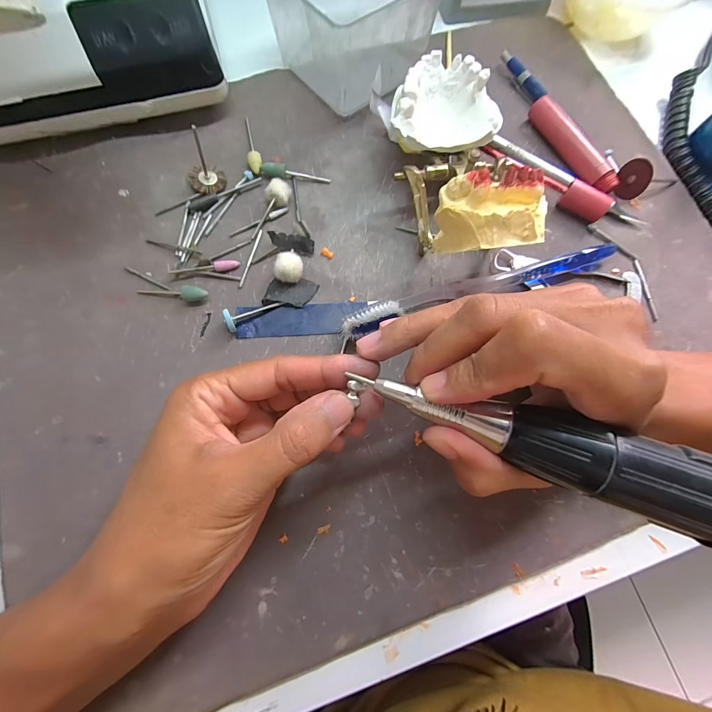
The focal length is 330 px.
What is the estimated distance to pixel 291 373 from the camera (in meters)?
0.15

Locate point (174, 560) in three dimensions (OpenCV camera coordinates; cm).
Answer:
(-6.2, 6.9, 11.3)

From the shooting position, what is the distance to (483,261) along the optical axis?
229 mm

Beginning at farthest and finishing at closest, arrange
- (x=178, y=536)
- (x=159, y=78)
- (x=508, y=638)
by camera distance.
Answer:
1. (x=508, y=638)
2. (x=159, y=78)
3. (x=178, y=536)

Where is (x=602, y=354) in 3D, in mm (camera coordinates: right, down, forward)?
(74, 0, 100)

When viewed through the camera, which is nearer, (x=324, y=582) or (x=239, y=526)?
(x=239, y=526)

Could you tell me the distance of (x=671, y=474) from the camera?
106 millimetres

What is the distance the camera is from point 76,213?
23.0cm

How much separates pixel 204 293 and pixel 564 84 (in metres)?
0.33

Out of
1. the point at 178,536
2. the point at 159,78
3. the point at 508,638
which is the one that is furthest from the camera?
the point at 508,638

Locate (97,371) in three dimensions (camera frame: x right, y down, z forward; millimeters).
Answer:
(-157, 10, 203)

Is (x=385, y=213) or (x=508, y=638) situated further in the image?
(x=508, y=638)

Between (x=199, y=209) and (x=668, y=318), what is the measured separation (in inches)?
12.88

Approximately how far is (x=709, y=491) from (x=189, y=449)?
0.18 m

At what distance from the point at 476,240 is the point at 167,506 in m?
0.17

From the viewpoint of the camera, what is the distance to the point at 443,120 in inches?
8.70

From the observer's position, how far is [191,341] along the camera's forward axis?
0.685ft

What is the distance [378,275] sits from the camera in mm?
225

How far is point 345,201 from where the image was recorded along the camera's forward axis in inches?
9.48

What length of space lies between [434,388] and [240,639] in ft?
0.54

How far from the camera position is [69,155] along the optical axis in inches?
9.53

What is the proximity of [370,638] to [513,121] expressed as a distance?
36.2cm
